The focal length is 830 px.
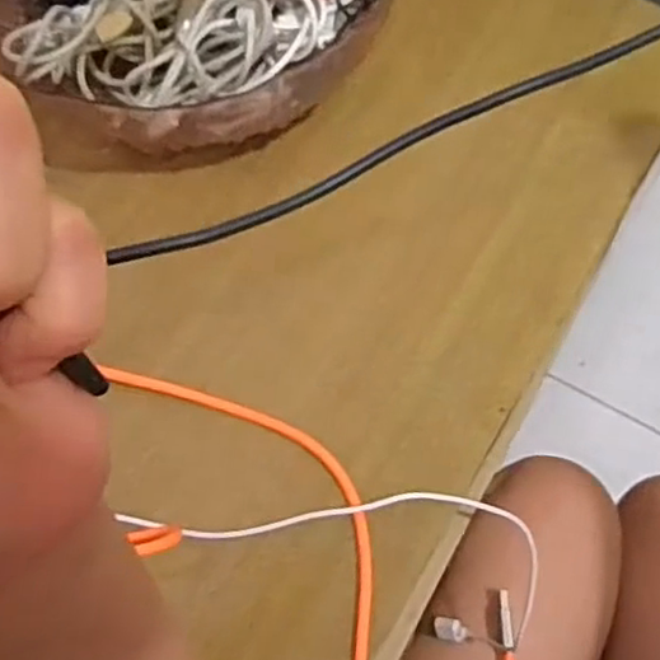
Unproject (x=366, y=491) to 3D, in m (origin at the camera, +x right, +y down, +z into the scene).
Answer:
(0.020, 0.082, 0.417)

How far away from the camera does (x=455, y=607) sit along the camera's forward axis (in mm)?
517

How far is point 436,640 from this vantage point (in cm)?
51.3

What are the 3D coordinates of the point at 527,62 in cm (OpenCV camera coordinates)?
(12.1, -16.1, 51.2)

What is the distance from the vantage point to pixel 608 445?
1004 millimetres

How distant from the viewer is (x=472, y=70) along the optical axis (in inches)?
20.06

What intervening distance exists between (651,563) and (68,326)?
49.4 cm

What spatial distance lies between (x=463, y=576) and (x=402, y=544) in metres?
0.14

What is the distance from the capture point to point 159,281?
0.47 m

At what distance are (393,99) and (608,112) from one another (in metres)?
0.13

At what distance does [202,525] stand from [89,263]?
27.2cm

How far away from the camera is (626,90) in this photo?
488 mm

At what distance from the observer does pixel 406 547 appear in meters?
0.41

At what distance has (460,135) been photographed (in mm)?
498

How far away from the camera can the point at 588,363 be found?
3.303 feet

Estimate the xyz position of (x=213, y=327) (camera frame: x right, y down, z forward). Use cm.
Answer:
(-6.0, 0.0, 45.7)

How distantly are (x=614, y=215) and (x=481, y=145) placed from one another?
0.09m

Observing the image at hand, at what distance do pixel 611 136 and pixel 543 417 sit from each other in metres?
0.59
